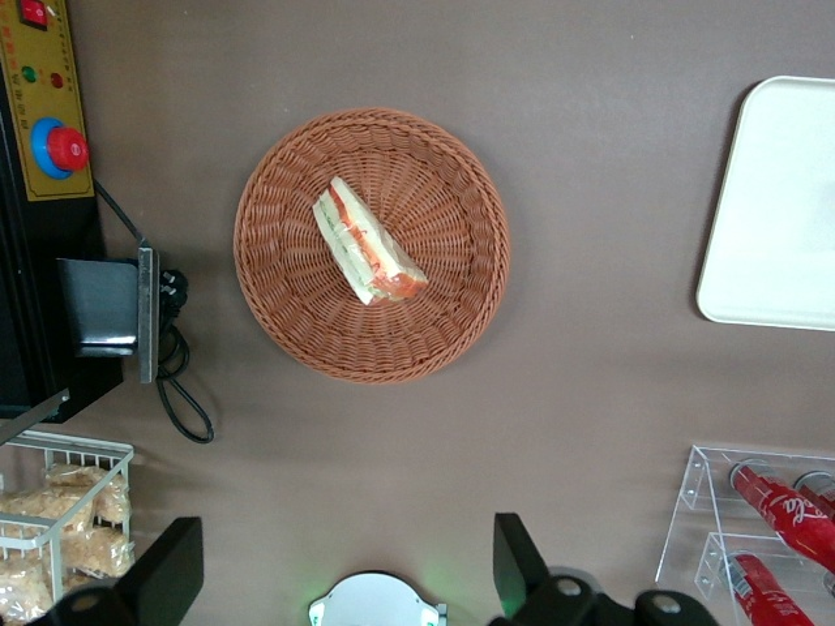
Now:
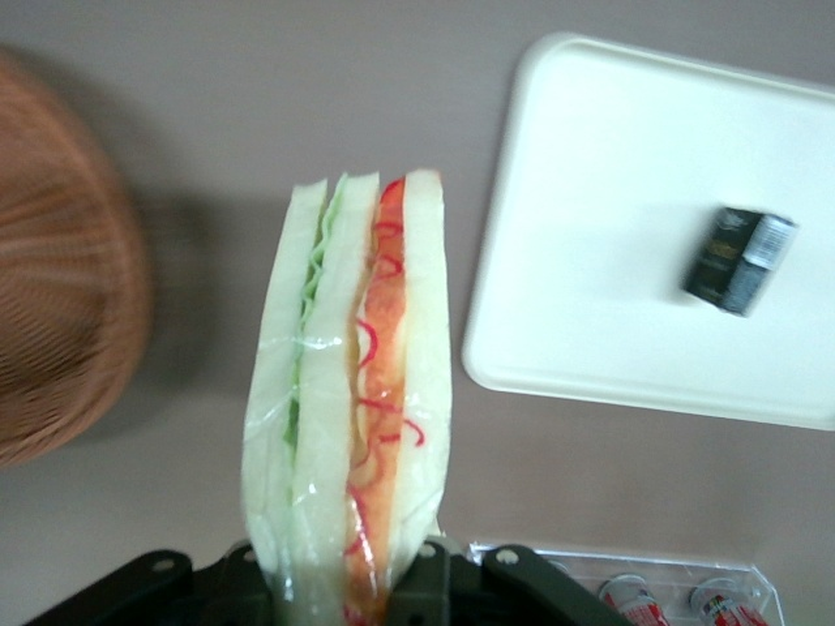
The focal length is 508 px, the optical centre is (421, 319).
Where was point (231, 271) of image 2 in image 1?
[538, 248]
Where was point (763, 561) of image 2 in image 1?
out of view
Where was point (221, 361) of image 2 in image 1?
[526, 311]
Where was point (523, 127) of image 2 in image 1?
[742, 136]
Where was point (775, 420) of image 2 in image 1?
out of view
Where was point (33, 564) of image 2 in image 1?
[388, 459]
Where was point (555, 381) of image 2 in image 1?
[761, 315]
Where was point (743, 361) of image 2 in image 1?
out of view
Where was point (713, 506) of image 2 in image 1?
out of view
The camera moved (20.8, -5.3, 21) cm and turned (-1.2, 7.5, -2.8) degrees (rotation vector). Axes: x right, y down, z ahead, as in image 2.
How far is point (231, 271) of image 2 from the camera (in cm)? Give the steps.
Match in image 1: (538, 248)
Lens distortion: small
Without the rotation = (538, 248) rotated by (1.2, -7.5, 2.8) degrees = (473, 243)
Disparity in x = 473 - 231 = 242 px
Pixels from centre = 473 - 421 = 52 px
Depth = (focal length * move right - pixels from centre * move ahead) / disparity = (508 * 20.8 - 52 * 21) / 242 = (10566.4 - 1092) / 242 = 9474.4 / 242 = 39.2 cm
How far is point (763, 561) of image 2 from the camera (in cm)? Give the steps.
Match in image 1: out of view, so can't triangulate
Estimated depth: about 51.7 cm
